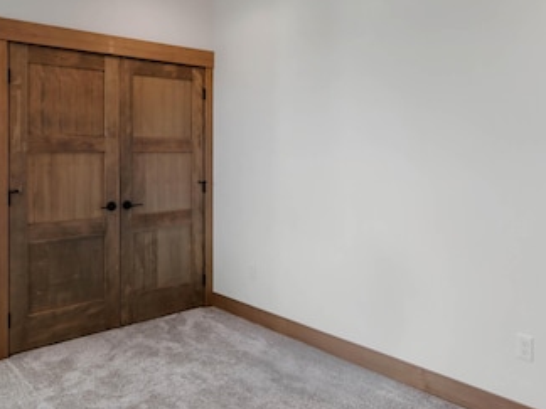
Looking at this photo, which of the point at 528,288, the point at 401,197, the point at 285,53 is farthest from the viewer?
the point at 285,53

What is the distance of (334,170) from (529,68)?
1.35 metres

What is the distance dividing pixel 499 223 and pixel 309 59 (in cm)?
169

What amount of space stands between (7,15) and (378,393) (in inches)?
128

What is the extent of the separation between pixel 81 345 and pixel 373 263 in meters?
2.08

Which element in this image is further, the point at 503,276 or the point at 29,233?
the point at 29,233

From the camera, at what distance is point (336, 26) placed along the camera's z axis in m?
3.20

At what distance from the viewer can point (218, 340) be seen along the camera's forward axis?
365 cm

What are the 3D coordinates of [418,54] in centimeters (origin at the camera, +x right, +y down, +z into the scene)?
(83, -86, 276)

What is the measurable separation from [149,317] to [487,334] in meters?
2.57

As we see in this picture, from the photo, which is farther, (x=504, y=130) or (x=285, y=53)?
(x=285, y=53)

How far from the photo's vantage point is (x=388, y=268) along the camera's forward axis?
302cm

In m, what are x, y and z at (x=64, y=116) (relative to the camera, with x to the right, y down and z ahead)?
(-1.45, -0.62, 3.47)

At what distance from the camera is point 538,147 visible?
91.6 inches

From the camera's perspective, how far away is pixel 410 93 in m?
2.82

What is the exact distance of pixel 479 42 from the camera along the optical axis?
8.19 feet

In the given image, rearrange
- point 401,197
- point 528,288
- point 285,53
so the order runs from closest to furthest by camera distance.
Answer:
point 528,288, point 401,197, point 285,53

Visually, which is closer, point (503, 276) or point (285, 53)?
point (503, 276)

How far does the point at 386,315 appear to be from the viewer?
3054 mm

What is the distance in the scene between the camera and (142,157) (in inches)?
154

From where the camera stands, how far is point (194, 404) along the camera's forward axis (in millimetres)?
2756

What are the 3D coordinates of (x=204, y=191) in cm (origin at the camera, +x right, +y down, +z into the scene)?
(-59, -13, 433)

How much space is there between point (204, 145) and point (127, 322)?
1552 millimetres
